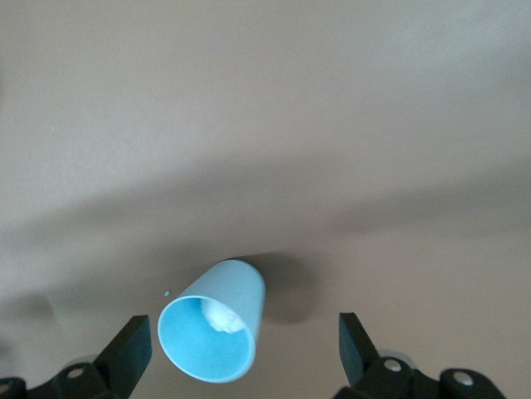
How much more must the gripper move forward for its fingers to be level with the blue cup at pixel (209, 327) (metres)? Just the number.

0.107

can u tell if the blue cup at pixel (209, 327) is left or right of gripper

left

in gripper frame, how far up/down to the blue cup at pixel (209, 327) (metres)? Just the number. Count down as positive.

0.063

